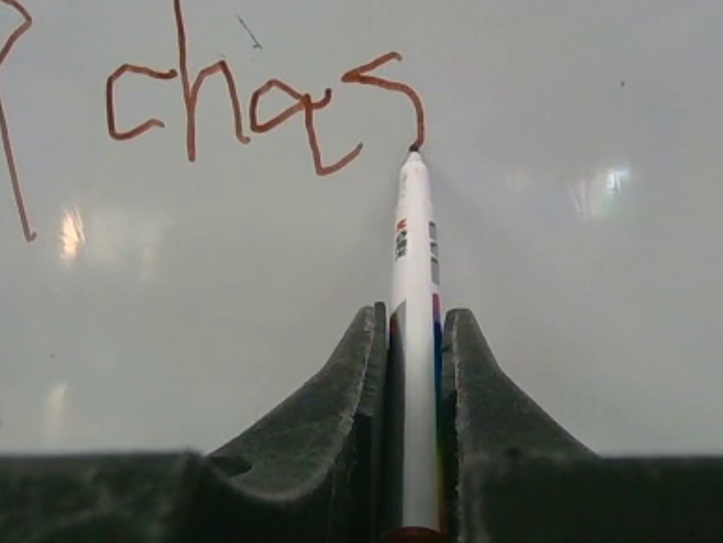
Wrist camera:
How far away does the point at (208, 34) sit from the point where this was shot? I need it in inches. No need to be exact. Tell me briefly.
8 in, roughly.
Tell me whether the point at (411, 0) is closer to the camera than the point at (152, 173). (Y/N)
Y
The point at (311, 88) and the point at (6, 381): which is further from the camera? Tell me briefly.
I'd go with the point at (6, 381).
distance from camera to the point at (341, 107)? I need it in inches. No need to be exact. Tell me briefly.
I'd say 8 in.
Is the gap between the camera and the point at (81, 60) smaller than 15 in? (Y/N)
Y
Say how far the point at (6, 381) is from the point at (341, 107). I need it in inches. No need to be exact. Tell me briefly.
I get 7 in.
